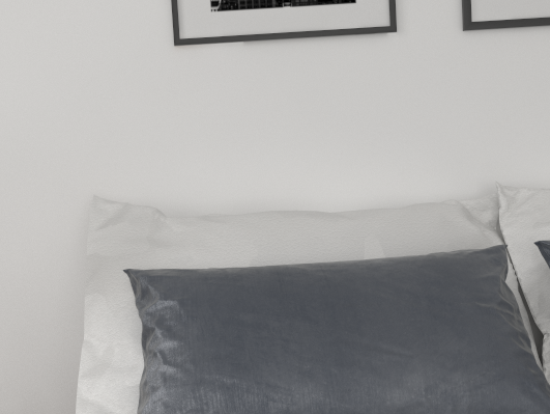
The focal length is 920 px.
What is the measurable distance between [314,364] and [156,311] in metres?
0.34

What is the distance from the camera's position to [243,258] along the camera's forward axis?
6.48ft

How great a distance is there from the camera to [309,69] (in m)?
2.28

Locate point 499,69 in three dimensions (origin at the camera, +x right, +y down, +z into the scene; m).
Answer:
(0.55, -0.34, 2.32)

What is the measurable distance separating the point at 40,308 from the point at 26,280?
79 mm

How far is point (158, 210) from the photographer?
7.06 ft

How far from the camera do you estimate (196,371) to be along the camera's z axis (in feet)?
5.43

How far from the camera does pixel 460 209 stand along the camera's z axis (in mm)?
2187

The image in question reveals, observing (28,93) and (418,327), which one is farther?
(28,93)

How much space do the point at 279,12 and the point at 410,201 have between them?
569 mm

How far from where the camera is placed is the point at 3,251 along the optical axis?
225 cm

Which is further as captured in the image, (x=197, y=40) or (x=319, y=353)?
(x=197, y=40)

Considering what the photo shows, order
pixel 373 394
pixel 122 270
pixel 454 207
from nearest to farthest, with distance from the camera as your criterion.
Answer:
pixel 373 394, pixel 122 270, pixel 454 207

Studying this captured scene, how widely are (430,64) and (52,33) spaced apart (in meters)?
0.93

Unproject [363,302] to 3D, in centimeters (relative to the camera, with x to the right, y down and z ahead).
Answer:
(17, 18, 176)

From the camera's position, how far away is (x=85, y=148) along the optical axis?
225 cm

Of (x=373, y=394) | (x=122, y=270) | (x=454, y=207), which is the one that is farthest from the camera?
(x=454, y=207)

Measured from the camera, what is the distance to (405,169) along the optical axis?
2.32 meters

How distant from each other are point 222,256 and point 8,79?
0.72 meters

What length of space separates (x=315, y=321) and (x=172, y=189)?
69 cm

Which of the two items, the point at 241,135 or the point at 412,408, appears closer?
the point at 412,408

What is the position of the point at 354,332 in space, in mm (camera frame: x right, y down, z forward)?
(147, 233, 1707)

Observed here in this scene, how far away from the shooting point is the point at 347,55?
2.29 meters
